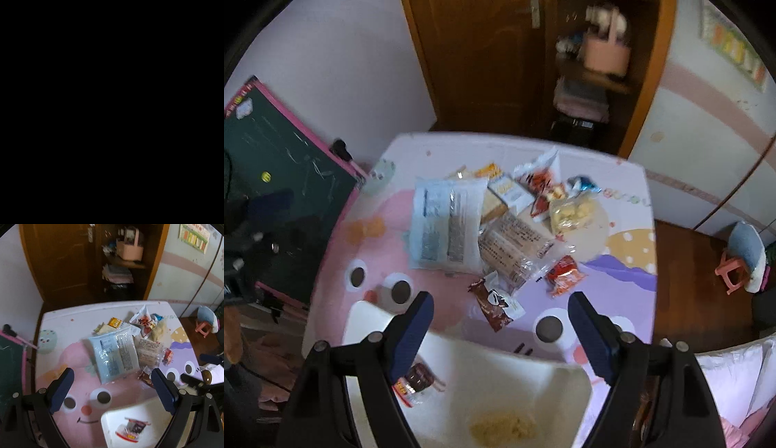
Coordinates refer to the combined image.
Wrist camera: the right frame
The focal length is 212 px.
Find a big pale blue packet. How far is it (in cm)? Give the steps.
Location: (447, 226)
Edges: (444, 271), (449, 180)
Span in the image = sqrt((449 - 444)**2 + (271 - 180)**2) = 91 px
Physical span ~ 13.5 cm
Distance = focal length * physical span / span in the image = 212 * 13.5 / 91 = 31.5 cm
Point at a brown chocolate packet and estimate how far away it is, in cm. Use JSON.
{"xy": [496, 305], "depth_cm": 28.9}
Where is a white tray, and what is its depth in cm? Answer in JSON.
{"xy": [510, 365], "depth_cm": 25.3}
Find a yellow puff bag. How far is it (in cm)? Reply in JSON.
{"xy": [570, 213], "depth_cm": 30.5}
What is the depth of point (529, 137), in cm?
134.3
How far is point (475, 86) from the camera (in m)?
1.170
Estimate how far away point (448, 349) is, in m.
0.267
